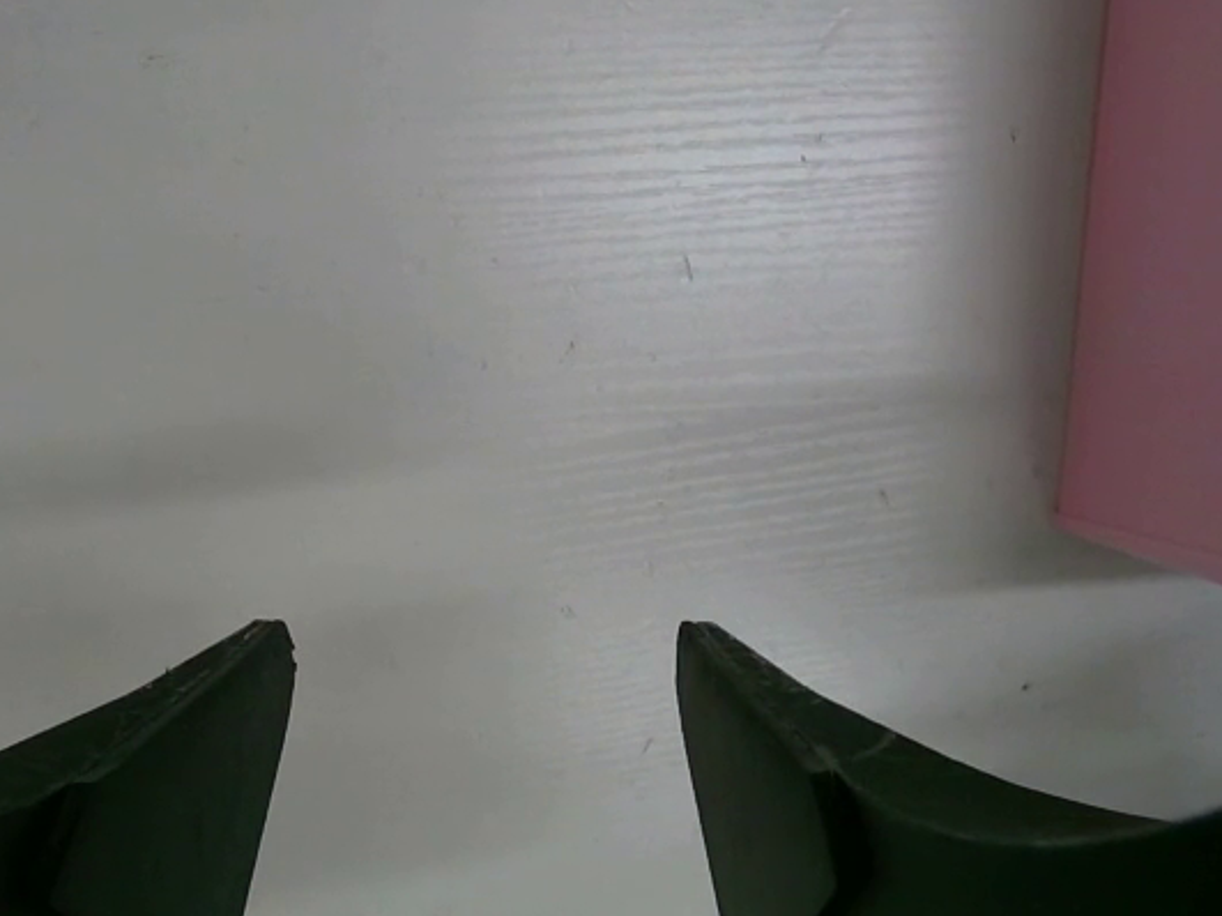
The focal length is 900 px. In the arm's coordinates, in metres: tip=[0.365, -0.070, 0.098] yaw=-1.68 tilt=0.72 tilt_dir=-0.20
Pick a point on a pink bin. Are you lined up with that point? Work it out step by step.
Pink bin: pixel (1154, 459)
Spot straight below the gripper: (465, 550)
Offset right in the image ≈ 0.160 m
Offset up in the image ≈ 0.024 m
Image right, in the arm's axes = (cos(yaw), sin(yaw)) = (cos(-1.68), sin(-1.68)) = (-0.109, -0.994)
Image up, in the arm's axes = (-sin(yaw), cos(yaw)) = (0.994, -0.109)
Move = offset right × image right + offset up × image up = 0.160 × (-0.109, -0.994) + 0.024 × (0.994, -0.109) = (0.006, -0.162) m
Goal = tip + move = (0.365, -0.070) + (0.006, -0.162) = (0.371, -0.232) m
Distance to move = √(0.006² + (-0.162)²) = 0.162 m
Lined up (within 0.02 m)? 0.162 ≥ 0.02, so no
